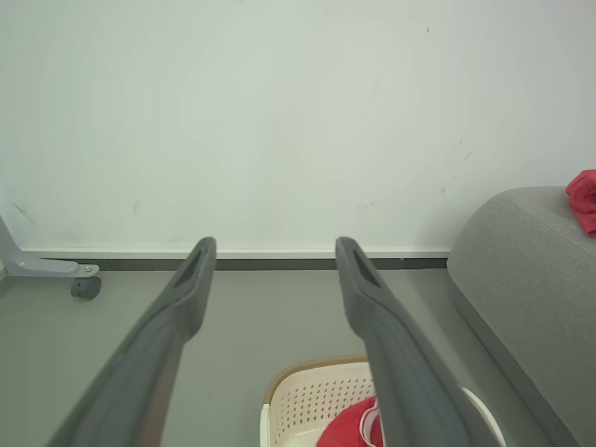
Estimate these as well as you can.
Tell me how far into the scene point column 390, row 395 sits, measured from the camera. (in millimeters) Use a full sentence. -> The camera sees point column 390, row 395 at a depth of 68 mm.
Between point column 157, row 239 and point column 159, row 120, which is nearer the lens? Use a full sentence. -> Comparing how far point column 159, row 120 and point column 157, row 239 are from the camera, the nearer is point column 159, row 120.
What's the camera's distance to point column 326, row 116 (millimeters)? Use a full sentence. -> Along the camera's viewing axis, point column 326, row 116 is 633 mm out.
Please report the distance between the lens and point column 434, row 58. (in millimeters) Use a full sentence. -> Point column 434, row 58 appears at a camera distance of 608 mm.
How far from the camera would you say point column 218, row 334 is (millimeters)? Use a full sentence. -> Point column 218, row 334 appears at a camera distance of 621 mm.
